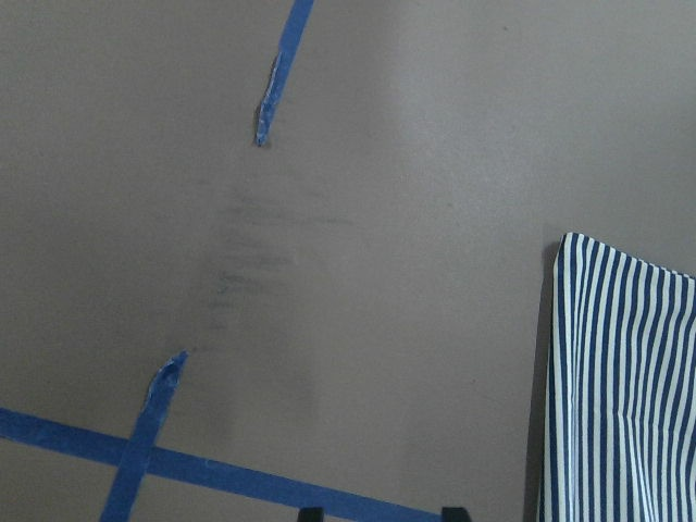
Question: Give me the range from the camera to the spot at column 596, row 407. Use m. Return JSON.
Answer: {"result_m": 0.255}

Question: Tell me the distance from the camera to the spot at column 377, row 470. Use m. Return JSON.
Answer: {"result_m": 0.218}

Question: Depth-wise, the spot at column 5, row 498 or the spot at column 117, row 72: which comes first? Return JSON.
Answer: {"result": "spot at column 5, row 498"}

